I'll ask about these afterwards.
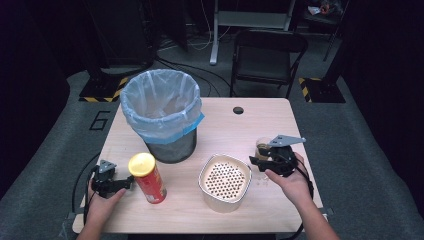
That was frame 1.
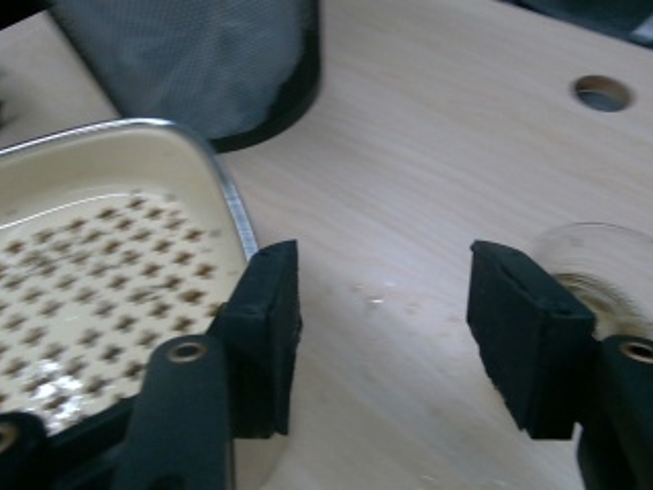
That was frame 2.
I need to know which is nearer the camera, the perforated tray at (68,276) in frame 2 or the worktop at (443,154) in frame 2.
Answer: The perforated tray is in front.
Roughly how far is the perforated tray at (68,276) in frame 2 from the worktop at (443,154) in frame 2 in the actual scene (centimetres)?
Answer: approx 26.2 centimeters
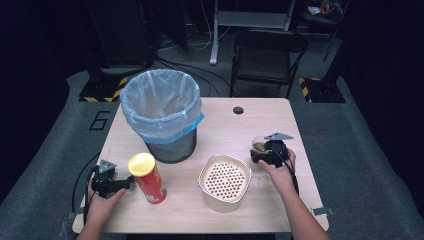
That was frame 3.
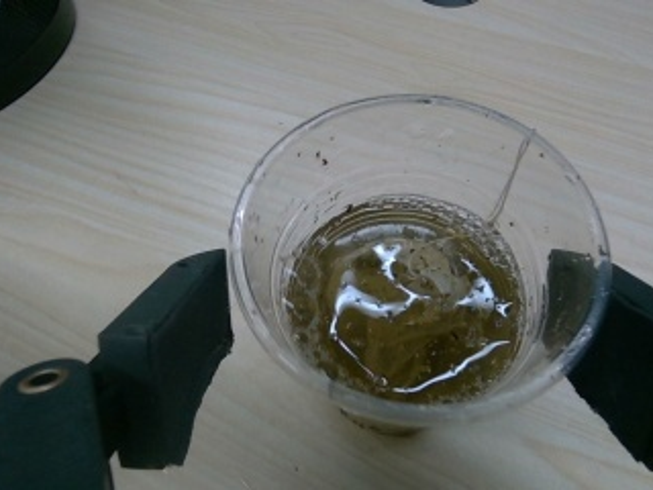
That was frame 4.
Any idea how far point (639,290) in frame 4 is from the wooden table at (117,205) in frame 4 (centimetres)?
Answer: Best guess: 20.3 centimeters.
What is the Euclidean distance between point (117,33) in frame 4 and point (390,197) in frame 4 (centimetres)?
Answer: About 24.5 centimeters apart.
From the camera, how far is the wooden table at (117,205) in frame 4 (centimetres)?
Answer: Approximately 20.8 centimeters.
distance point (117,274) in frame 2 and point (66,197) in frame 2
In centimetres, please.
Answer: I get 4.9 centimeters.
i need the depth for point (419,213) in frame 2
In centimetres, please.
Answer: 30.7 centimeters.
